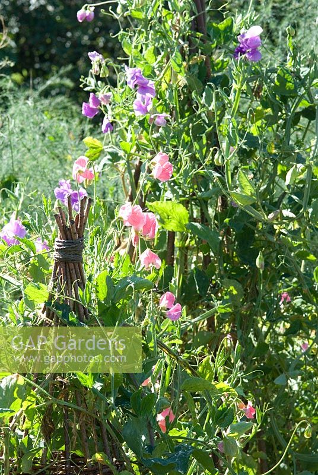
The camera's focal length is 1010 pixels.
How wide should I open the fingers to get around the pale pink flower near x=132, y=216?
0.04 metres
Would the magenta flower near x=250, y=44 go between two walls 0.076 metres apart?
Yep
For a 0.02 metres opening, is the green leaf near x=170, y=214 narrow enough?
Nope
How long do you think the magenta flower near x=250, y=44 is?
0.05 metres
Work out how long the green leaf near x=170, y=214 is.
0.07 metres
